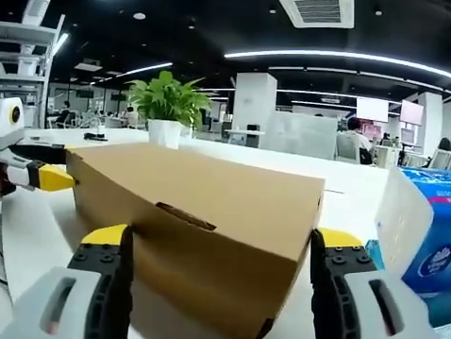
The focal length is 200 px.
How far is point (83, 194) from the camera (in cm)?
18.5
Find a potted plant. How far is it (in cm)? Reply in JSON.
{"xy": [168, 103], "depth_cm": 77.0}
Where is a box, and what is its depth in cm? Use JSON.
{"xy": [223, 227], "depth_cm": 8.6}
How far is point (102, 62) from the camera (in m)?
4.731
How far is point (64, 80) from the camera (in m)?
4.449
